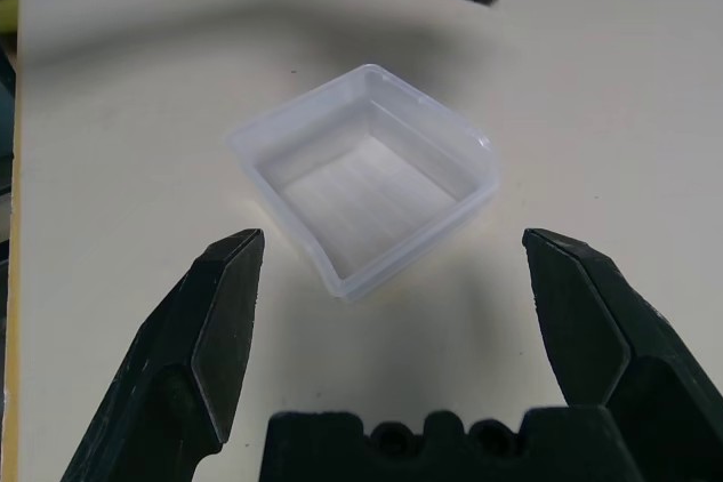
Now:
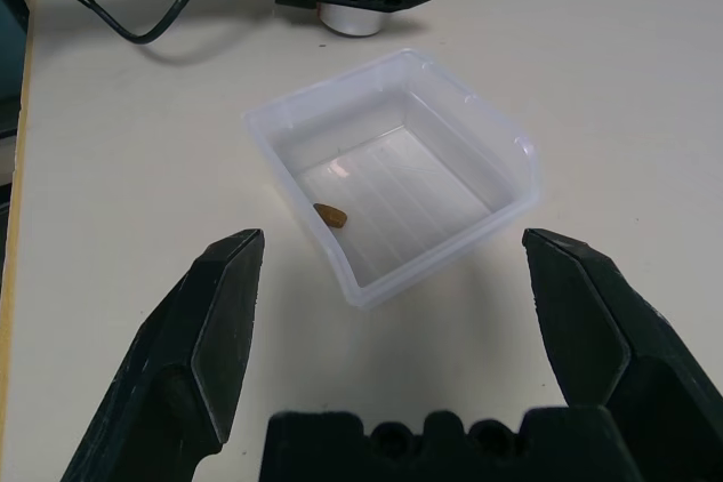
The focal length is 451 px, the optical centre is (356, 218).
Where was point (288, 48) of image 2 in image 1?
[263, 75]
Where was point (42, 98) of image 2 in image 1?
[36, 138]
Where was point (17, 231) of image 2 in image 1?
[20, 259]
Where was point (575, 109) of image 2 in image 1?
[530, 107]
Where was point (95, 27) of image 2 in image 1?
[81, 71]
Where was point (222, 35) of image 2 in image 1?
[200, 69]
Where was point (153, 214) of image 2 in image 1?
[146, 233]
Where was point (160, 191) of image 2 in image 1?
[151, 212]
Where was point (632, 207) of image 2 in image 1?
[586, 189]
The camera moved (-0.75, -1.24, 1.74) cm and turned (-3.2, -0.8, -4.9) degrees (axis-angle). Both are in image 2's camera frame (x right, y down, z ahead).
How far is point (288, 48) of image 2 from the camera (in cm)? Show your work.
Same point in image 1: (263, 75)
Lens distortion: small
Without the rotation = (263, 75) rotated by (3.2, 0.8, 4.9) degrees = (282, 40)
Shift in y = 40 - 48 = -8 px, too small to triangulate
Depth by eye ~ 30.9 cm
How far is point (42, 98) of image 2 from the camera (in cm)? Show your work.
Same point in image 1: (36, 138)
Lens distortion: small
Without the rotation = (36, 138) rotated by (3.2, 0.8, 4.9) degrees = (50, 86)
Shift in y = 86 - 98 = -12 px
Pixels from centre = 86 - 218 = -132 px
Depth = (focal length * move down - pixels from centre * move ahead) / shift = (451 * (-1.24) - (-132) * 1.74) / (-12) = (-559.24 - (-229.68)) / (-12) = -329.56 / (-12) = 27.5 cm
